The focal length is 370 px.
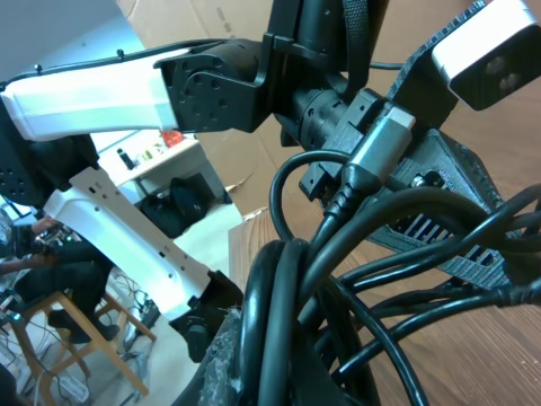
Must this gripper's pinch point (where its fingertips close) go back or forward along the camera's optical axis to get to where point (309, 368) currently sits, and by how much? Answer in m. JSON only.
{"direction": "back", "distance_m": 0.028}

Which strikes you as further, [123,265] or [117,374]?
[117,374]

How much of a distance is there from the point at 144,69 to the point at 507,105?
908mm

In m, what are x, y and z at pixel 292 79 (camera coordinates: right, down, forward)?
(0.016, -0.087, 0.258)

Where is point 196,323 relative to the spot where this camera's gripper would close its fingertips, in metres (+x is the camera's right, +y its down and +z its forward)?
(-0.086, 0.104, 0.329)

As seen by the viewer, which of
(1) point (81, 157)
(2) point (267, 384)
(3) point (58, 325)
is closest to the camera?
(2) point (267, 384)

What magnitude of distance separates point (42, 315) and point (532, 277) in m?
1.95

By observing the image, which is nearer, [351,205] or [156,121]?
[351,205]

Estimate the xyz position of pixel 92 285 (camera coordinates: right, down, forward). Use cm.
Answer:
(-79.0, 36.9, 163.4)

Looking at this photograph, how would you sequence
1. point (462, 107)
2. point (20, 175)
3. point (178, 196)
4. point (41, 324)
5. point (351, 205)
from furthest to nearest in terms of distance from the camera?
point (178, 196), point (41, 324), point (462, 107), point (20, 175), point (351, 205)

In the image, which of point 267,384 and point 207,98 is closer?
point 267,384

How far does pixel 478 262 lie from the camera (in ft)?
0.53

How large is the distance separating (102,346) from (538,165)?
1669 mm

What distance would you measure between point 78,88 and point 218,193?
2.78 metres

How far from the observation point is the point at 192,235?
2788 millimetres

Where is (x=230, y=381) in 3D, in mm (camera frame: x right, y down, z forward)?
(-7, 31, 64)

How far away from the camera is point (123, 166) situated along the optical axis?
304.1cm

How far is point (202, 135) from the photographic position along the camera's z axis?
0.90m

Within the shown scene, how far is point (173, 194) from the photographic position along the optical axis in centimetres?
286.5

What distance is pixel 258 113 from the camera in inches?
10.21

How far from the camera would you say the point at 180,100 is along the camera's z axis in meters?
0.27

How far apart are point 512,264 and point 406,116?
75mm

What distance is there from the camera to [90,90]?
0.30 m

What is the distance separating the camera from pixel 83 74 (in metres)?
0.30

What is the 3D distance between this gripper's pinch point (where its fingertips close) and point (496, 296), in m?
0.10

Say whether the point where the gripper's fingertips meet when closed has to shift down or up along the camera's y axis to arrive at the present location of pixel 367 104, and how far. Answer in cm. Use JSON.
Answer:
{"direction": "up", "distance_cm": 8.2}

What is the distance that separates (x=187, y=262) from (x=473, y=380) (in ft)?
1.10
